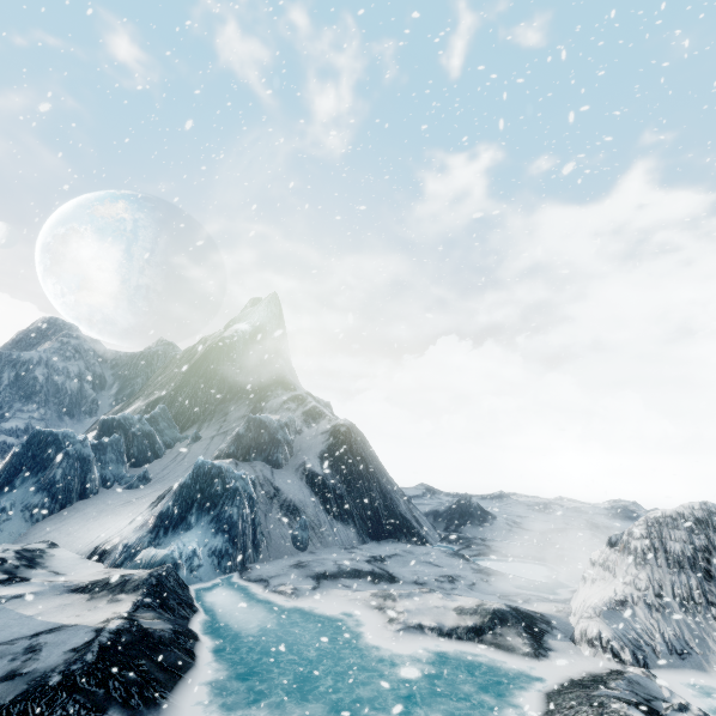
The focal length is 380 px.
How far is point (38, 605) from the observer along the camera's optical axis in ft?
46.1

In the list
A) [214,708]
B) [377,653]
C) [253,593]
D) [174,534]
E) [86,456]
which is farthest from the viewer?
[86,456]

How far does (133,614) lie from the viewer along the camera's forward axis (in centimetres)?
1295

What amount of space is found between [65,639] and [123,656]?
2.16 meters

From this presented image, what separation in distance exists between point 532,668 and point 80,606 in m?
15.8

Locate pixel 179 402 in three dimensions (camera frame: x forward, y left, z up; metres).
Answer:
(45.21, 21.10, -5.46)

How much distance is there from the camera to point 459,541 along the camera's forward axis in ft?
112

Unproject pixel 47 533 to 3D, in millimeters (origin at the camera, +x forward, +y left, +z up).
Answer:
(23862, 19382, -11033)

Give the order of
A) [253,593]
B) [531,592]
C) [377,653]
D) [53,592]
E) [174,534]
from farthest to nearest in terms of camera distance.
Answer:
[174,534]
[531,592]
[253,593]
[53,592]
[377,653]

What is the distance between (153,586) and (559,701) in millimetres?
14277

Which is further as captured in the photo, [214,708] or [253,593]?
[253,593]

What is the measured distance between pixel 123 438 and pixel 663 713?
40.8 meters

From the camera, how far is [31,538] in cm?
2330

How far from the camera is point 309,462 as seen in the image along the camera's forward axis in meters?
33.9

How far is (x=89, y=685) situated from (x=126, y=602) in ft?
18.3

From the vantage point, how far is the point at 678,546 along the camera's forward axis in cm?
1608

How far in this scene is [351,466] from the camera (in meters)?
35.0

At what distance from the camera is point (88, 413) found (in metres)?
66.8

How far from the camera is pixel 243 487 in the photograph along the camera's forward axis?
87.2ft

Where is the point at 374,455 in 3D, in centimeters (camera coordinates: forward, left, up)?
(3936, -167, -1020)

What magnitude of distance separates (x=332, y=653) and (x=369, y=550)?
1478cm

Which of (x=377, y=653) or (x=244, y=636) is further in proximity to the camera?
(x=244, y=636)

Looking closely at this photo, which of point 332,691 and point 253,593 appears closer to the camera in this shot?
point 332,691
